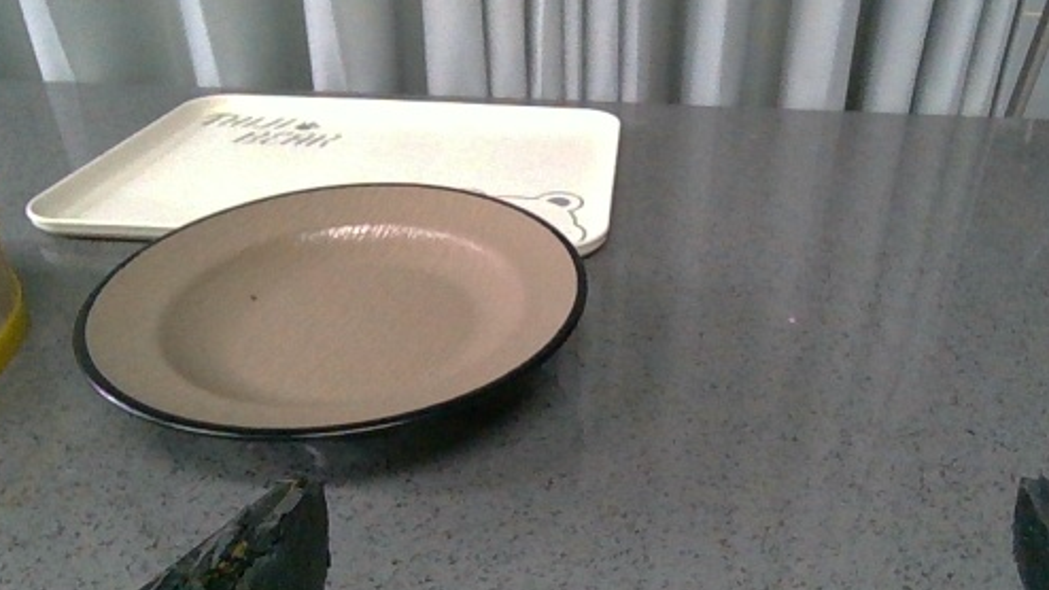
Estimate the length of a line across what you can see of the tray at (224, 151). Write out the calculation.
True size: about 37.5 cm
Edge pixels: (89, 163), (611, 180)
Size in the image = sqrt((611 - 89)^2 + (180 - 163)^2) = 522 px
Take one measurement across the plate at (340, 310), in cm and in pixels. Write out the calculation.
True size: about 21.7 cm
Edge pixels: (74, 343), (584, 280)
Size in the image = sqrt((584 - 74)^2 + (343 - 280)^2) = 514 px
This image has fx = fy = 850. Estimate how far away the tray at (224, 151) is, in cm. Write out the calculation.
Depth = focal length * true size / size in the image = 850 * 37.5 / 522 = 61.1 cm
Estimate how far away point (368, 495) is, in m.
0.337
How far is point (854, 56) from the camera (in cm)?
80.7
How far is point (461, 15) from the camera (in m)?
0.762
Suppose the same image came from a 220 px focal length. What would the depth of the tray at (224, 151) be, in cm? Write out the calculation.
Depth = focal length * true size / size in the image = 220 * 37.5 / 522 = 15.8 cm
